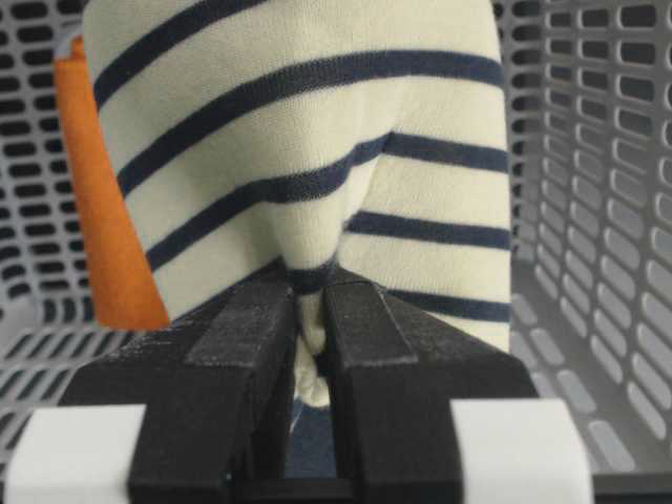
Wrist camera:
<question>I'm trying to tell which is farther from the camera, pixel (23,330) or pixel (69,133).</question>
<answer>Of pixel (23,330) and pixel (69,133), the camera is farther from pixel (23,330).</answer>
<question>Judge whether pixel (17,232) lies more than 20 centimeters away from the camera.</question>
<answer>yes</answer>
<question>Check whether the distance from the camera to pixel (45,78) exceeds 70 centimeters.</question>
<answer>no</answer>
